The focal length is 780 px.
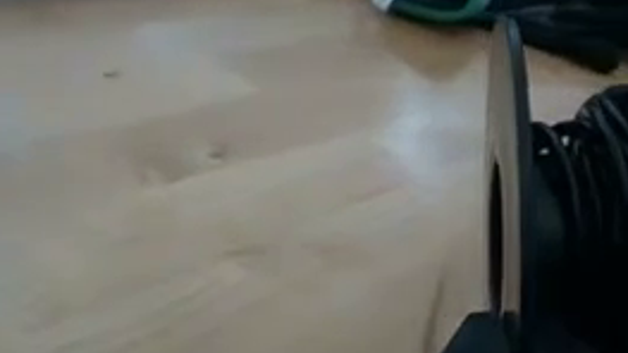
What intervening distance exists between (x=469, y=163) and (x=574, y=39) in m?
0.221

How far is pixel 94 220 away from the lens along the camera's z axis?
0.892 ft

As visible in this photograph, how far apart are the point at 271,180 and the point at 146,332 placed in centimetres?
9.9

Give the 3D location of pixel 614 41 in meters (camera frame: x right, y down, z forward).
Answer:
(0.222, -0.101, 0.550)

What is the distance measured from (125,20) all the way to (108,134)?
11.2 centimetres

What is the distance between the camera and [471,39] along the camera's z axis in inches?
20.31

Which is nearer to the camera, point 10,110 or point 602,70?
point 10,110

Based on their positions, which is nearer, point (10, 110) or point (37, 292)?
point (37, 292)

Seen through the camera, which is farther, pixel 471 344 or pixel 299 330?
pixel 299 330

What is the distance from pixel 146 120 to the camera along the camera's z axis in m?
0.334

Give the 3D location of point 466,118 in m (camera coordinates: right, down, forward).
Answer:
(0.082, -0.031, 0.411)

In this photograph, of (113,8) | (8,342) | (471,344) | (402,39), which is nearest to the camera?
(471,344)

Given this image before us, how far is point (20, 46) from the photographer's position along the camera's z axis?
36.4 centimetres

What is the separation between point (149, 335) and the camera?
231 millimetres

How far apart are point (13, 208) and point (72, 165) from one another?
0.033 metres

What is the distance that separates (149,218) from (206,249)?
2.4 cm

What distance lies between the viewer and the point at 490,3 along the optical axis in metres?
0.533

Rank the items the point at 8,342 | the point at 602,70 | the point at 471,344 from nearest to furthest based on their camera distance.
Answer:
the point at 471,344 → the point at 8,342 → the point at 602,70

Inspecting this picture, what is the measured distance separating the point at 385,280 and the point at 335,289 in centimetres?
2.1

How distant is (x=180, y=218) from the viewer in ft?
0.929

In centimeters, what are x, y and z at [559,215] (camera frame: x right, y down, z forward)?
(3.9, 0.6, 12.0)

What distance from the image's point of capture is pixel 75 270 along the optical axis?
0.249 meters

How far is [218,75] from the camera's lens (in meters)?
0.383
